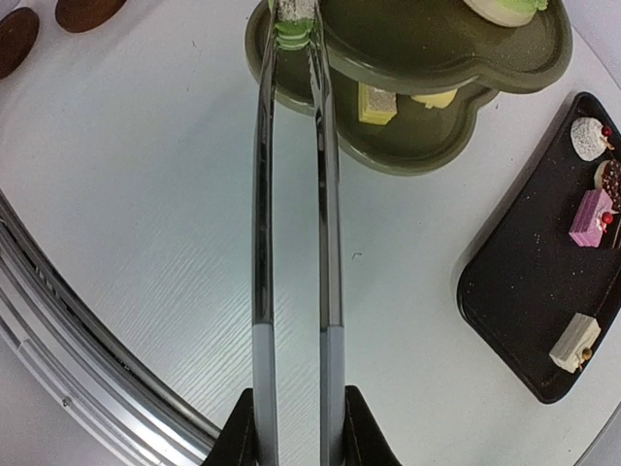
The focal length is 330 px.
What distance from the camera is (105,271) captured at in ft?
0.95

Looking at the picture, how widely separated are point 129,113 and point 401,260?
0.30m

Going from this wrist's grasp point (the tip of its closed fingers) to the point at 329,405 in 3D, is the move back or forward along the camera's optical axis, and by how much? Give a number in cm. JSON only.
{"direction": "back", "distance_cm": 2.4}

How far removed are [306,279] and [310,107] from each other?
15.5cm

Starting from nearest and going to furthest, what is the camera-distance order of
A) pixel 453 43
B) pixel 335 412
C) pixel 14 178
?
pixel 335 412 < pixel 453 43 < pixel 14 178

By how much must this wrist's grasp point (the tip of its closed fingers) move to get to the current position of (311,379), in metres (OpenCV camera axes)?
(0.008, 0.087, 0.205)

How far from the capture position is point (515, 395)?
30.9 centimetres

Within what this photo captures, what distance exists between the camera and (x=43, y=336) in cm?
27.4

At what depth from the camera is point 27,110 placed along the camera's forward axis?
283 mm

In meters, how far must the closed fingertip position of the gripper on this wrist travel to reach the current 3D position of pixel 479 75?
0.19

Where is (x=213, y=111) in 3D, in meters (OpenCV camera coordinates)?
(-0.085, -0.115, 0.294)

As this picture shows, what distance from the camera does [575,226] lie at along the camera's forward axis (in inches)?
11.92

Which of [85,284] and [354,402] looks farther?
[85,284]

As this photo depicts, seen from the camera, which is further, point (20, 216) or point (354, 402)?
point (20, 216)

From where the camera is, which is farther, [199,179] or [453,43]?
[199,179]

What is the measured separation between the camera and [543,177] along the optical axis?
0.31 metres

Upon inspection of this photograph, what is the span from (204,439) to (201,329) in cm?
12.4

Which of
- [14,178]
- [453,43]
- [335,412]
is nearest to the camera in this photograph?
[335,412]

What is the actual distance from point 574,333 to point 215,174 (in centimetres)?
43.7

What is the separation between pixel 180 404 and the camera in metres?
0.29

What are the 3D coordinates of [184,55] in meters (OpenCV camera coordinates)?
(-0.121, -0.180, 0.292)

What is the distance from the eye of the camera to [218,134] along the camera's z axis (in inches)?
11.58

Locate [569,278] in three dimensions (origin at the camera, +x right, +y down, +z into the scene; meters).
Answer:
(0.319, 0.054, 0.311)

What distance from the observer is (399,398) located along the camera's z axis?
30.3 centimetres

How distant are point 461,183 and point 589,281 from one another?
23.4 centimetres

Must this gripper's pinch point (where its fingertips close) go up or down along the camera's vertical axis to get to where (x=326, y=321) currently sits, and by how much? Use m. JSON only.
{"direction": "up", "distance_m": 0.032}

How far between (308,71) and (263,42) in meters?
0.05
